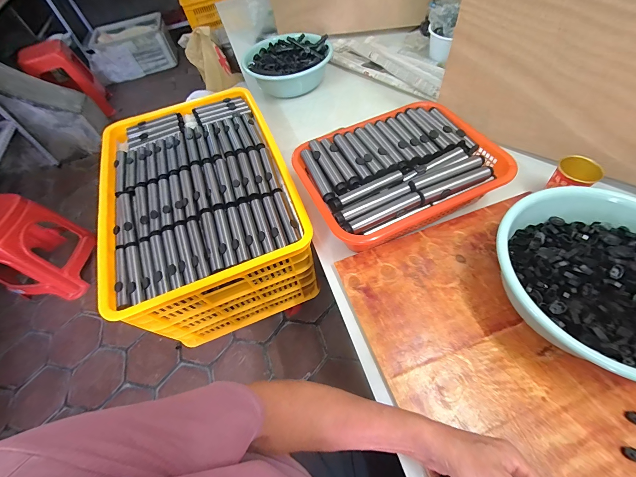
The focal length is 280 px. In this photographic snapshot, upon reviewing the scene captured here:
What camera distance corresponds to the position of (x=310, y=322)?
116.5 cm

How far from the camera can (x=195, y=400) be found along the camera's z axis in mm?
292

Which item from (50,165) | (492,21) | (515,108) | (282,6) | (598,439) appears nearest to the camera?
(598,439)

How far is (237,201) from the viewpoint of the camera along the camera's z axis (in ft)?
1.992

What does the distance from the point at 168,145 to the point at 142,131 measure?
115mm

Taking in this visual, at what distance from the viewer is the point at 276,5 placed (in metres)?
1.049

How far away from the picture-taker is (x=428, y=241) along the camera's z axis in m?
0.548

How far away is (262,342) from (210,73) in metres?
1.540

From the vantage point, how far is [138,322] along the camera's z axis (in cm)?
54.9

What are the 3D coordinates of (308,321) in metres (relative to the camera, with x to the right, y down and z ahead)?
(-0.040, 0.346, 1.166)

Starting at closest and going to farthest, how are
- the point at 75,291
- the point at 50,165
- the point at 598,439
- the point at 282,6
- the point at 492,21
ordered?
the point at 598,439, the point at 492,21, the point at 282,6, the point at 75,291, the point at 50,165

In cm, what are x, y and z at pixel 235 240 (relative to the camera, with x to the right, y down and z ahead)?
(-16.5, 0.4, 55.8)

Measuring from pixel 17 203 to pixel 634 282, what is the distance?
5.901ft

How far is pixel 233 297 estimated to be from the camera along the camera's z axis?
62.6cm

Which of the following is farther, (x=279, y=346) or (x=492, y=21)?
(x=279, y=346)

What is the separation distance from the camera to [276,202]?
2.020 ft

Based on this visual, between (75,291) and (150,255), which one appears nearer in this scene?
(150,255)

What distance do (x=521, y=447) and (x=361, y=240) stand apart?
0.357m

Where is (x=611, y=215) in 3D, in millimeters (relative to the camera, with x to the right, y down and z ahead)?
(500, -40, 475)

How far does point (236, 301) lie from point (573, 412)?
61.6 cm

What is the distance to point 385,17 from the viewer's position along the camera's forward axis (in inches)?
40.94

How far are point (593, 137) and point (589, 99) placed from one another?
78 mm

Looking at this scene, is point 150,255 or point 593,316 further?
point 150,255
